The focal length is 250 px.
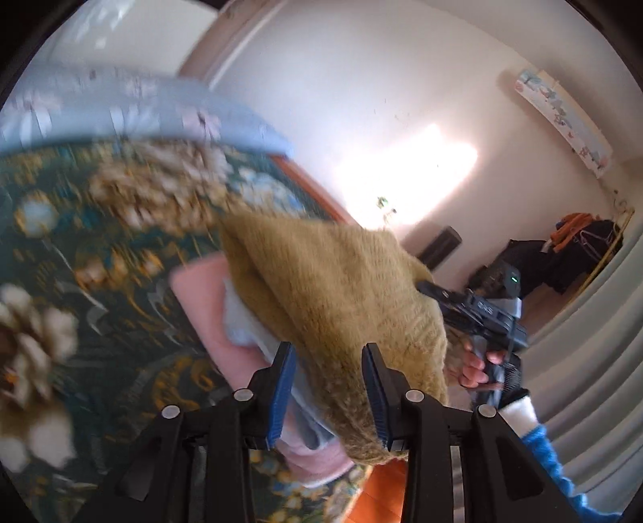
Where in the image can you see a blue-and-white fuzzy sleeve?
(535, 439)

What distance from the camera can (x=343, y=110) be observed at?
5.325 ft

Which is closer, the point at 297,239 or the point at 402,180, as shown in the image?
the point at 297,239

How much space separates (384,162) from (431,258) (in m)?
0.779

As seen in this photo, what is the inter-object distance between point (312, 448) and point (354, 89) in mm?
2195

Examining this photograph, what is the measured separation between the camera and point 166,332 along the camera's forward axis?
0.615 feet

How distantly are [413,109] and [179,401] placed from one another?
6.517 feet

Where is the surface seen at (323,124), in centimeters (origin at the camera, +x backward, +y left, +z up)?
(-172.3, 1.6, 130.8)

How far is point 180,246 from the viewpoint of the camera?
10.09 inches

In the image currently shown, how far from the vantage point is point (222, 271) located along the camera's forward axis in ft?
0.692

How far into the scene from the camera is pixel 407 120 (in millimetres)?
1437

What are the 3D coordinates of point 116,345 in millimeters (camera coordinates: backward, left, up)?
(-145, 169, -49)

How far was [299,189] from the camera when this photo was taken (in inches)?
24.81

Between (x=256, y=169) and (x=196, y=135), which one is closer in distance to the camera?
(x=196, y=135)

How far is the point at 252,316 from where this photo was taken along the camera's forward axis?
0.572 ft

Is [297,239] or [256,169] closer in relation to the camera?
[297,239]

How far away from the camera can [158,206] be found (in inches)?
10.44

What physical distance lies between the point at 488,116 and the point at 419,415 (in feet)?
6.496
